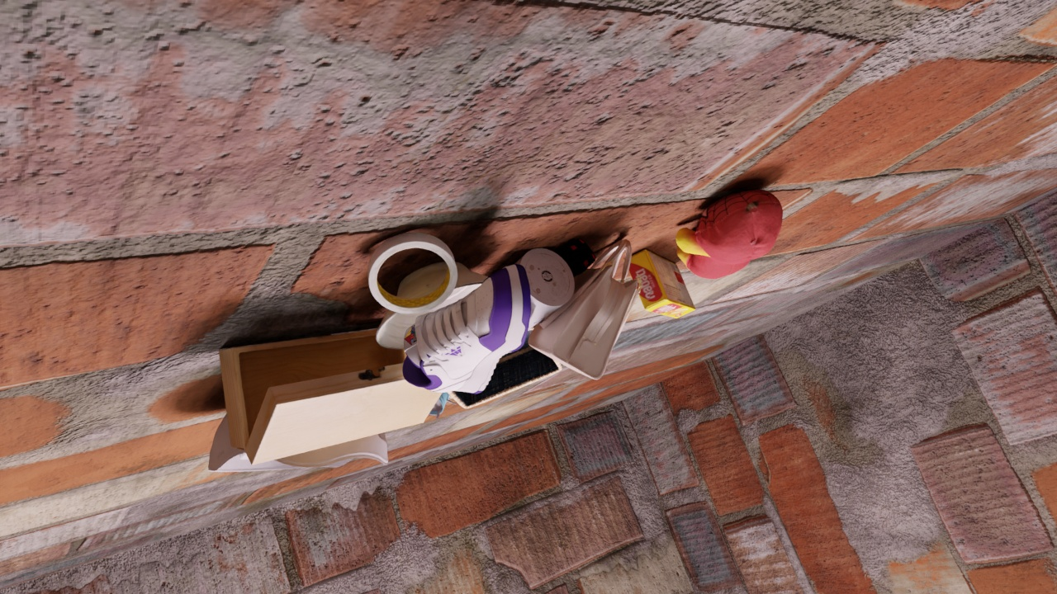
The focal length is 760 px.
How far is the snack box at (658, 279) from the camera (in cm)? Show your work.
Edge pixels: (645, 249), (673, 318)
Actual span ≈ 12.4 cm
Span in the image = √((673 − 645)² + (318 − 249)²) = 74 px
Depth = focal length × actual span / span in the image = 760 × 12.4 / 74 = 127.4 cm
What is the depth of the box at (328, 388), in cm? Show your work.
Edge pixels: (221, 425), (438, 395)
Actual span ≈ 27.9 cm
Span in the image = √((438 − 221)² + (425 − 395)²) = 219 px
Depth = focal length × actual span / span in the image = 760 × 27.9 / 219 = 96.8 cm
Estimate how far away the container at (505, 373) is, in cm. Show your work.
Edge pixels: (455, 403), (549, 356)
Actual span ≈ 17.1 cm
Span in the image = √((549 − 455)² + (403 − 356)²) = 105 px
Depth = focal length × actual span / span in the image = 760 × 17.1 / 105 = 123.8 cm
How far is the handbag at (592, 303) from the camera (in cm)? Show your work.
Edge pixels: (630, 244), (555, 362)
Actual span ≈ 19.7 cm
Span in the image = √((630 − 555)² + (362 − 244)²) = 140 px
Depth = focal length × actual span / span in the image = 760 × 19.7 / 140 = 106.9 cm
